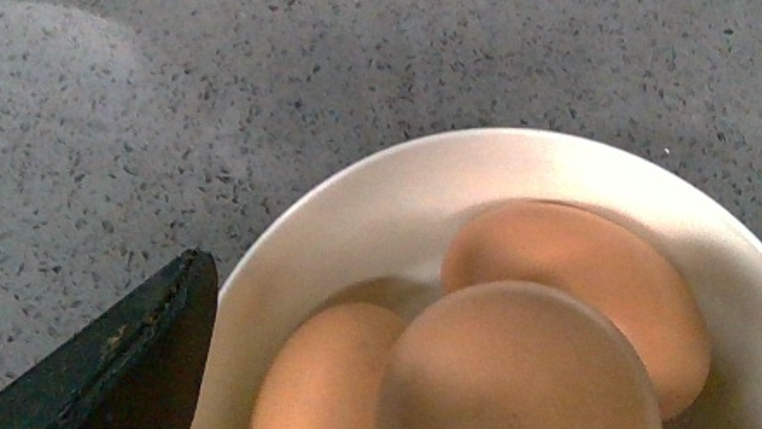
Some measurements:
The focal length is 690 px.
How far is the topmost egg @ 517,409 from the tool's pointing line, up or down, in the wrist camera image? Answer in a sentence. According to the wrist camera, the topmost egg @ 517,409 sits relative to the claw's center line at 0.007 m down.
Is the white bowl @ 391,196 inside 0.1 m of the manipulator's finger tips? Return a boolean. true
